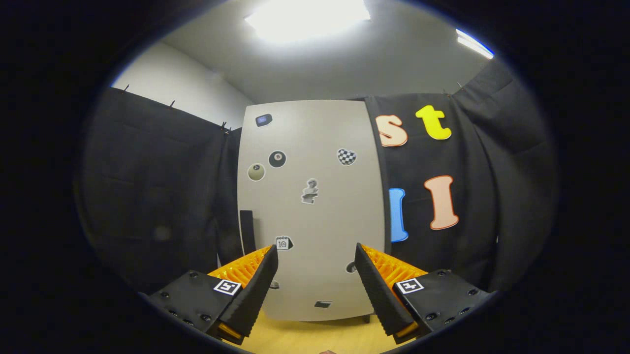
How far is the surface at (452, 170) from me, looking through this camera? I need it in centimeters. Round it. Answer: 64 centimeters.
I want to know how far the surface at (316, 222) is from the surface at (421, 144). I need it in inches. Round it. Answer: 29 inches.
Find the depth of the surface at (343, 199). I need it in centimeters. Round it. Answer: 40 centimeters.
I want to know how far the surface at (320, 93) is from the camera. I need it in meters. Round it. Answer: 2.01 meters.
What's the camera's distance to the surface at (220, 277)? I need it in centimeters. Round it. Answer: 7 centimeters.
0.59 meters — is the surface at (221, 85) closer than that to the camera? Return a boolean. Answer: False
